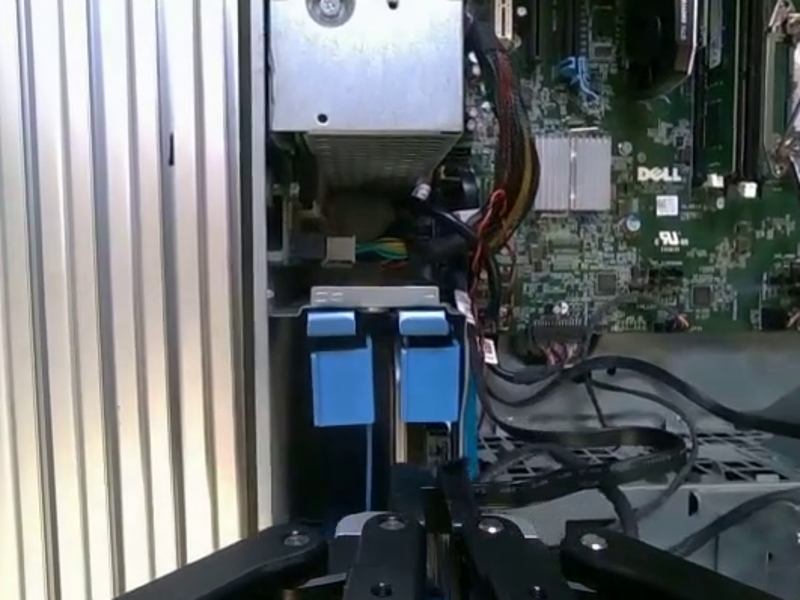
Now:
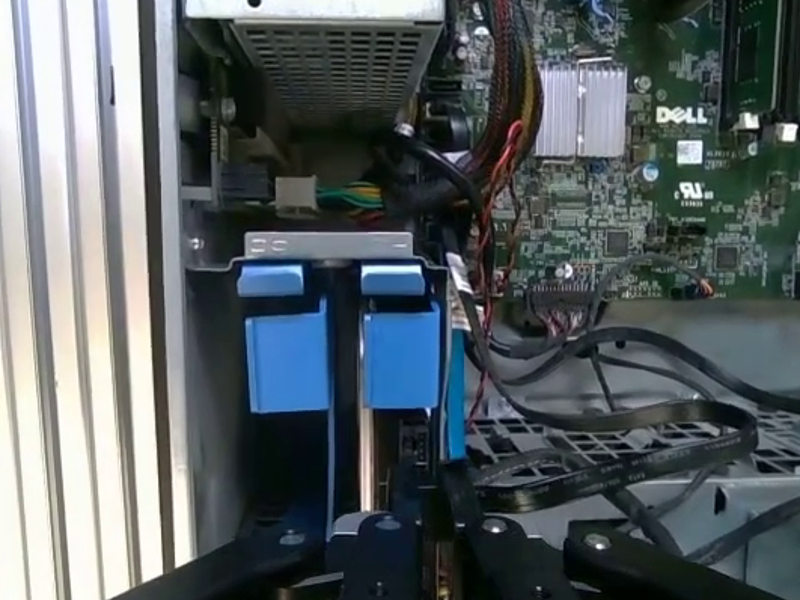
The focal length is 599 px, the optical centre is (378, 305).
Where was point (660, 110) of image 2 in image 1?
[641, 170]
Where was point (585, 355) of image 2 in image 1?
[580, 380]
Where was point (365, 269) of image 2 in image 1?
[402, 314]
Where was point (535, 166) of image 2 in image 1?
[534, 218]
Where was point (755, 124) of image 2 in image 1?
[720, 183]
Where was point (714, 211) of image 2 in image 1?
[690, 256]
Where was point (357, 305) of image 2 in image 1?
[393, 340]
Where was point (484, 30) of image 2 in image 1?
[489, 105]
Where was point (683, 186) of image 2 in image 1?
[662, 234]
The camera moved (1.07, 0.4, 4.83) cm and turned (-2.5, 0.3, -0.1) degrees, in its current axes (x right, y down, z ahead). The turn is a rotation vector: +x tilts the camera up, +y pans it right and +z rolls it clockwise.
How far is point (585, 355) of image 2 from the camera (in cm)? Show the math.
Match in image 1: (580, 380)
Lens distortion: small
Without the rotation = (580, 380) rotated by (2.5, -0.3, 0.1) degrees = (576, 354)
Disparity in x = 576 - 585 = -9 px, too small to triangulate
Depth ≈ 30.5 cm
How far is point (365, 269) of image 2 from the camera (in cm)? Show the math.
Match in image 1: (402, 314)
Lens distortion: small
Without the rotation = (402, 314) rotated by (2.5, -0.3, 0.1) degrees = (399, 288)
Disparity in x = 399 - 365 = 34 px
Pixels from centre = 399 - 378 = 21 px
Depth = (focal length * move right - pixels from centre * move ahead) / disparity = (599 * 1.07 - 21 * 4.83) / 34 = (640.93 - 101.43) / 34 = 539.5 / 34 = 15.9 cm
